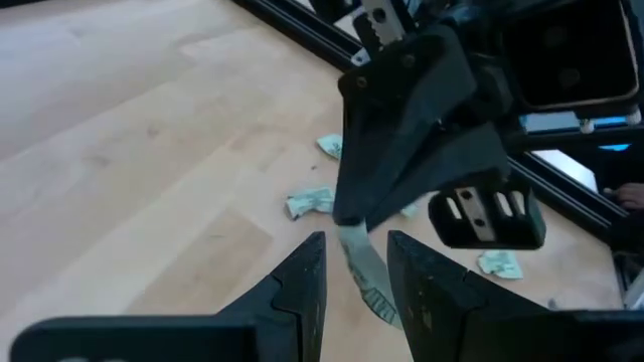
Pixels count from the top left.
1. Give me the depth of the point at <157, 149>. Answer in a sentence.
It's roughly 283 mm from the lens.
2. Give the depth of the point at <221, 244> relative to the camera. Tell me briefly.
Maybe 251 mm.
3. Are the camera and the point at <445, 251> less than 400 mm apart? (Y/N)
Y
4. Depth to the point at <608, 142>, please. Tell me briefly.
Roughly 369 mm.
